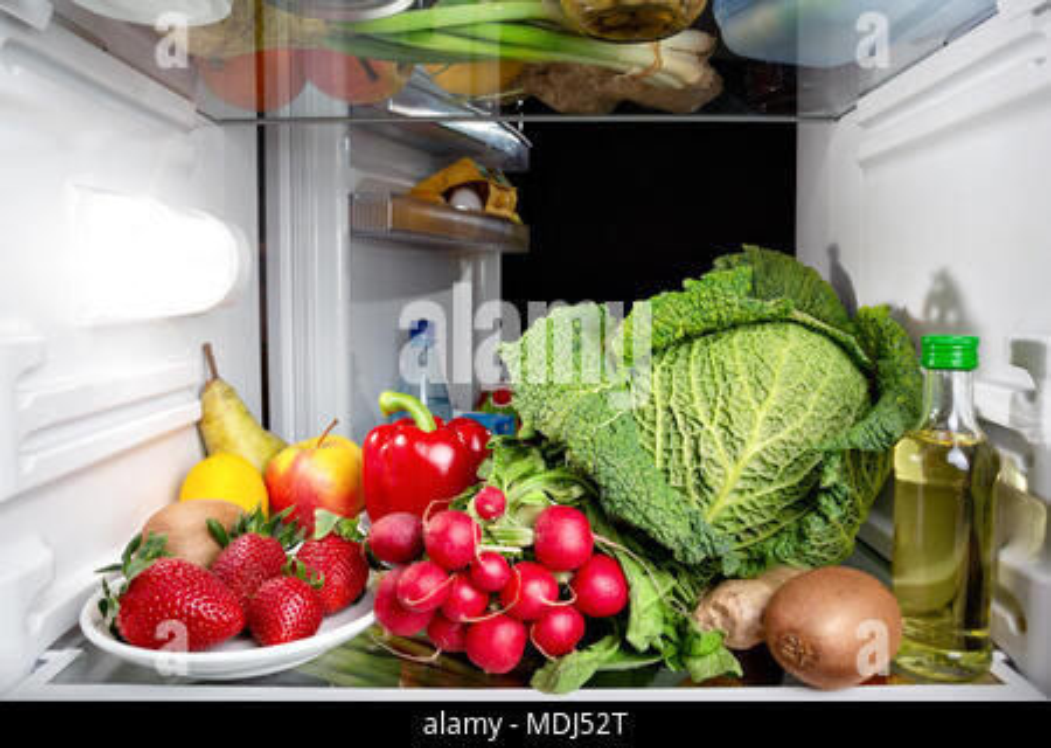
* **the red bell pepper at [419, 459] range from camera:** 77 centimeters.
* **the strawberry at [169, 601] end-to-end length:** 7 centimeters.
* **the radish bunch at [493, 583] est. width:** 12 centimeters.
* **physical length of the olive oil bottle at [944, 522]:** 17 centimeters.
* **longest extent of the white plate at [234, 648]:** 13 centimeters.
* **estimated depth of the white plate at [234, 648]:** 58 centimeters.
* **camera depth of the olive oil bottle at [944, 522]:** 60 centimeters.
